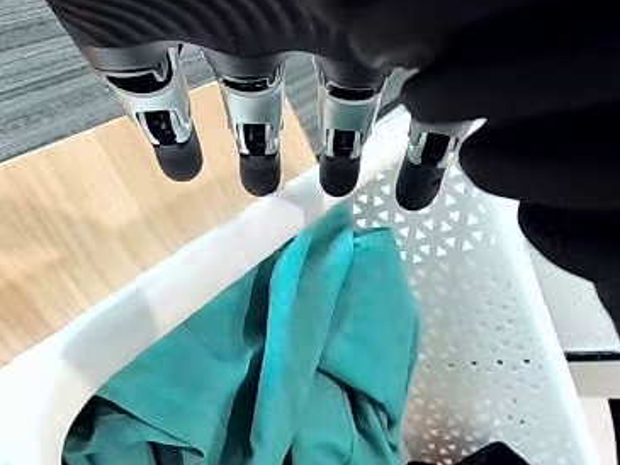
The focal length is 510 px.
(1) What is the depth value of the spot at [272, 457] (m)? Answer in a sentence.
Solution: The camera is separated from the spot at [272, 457] by 0.238m.
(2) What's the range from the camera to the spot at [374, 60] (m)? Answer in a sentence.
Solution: Measured from the camera, the spot at [374, 60] is 0.066m away.
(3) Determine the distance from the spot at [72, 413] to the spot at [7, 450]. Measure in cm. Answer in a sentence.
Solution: From the spot at [72, 413] to the spot at [7, 450] it is 1.6cm.
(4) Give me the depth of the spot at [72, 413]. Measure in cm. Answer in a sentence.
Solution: Measured from the camera, the spot at [72, 413] is 14.6cm away.
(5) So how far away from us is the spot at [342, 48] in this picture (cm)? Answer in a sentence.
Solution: The spot at [342, 48] sits 8.2cm from the camera.
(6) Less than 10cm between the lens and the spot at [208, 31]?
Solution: yes
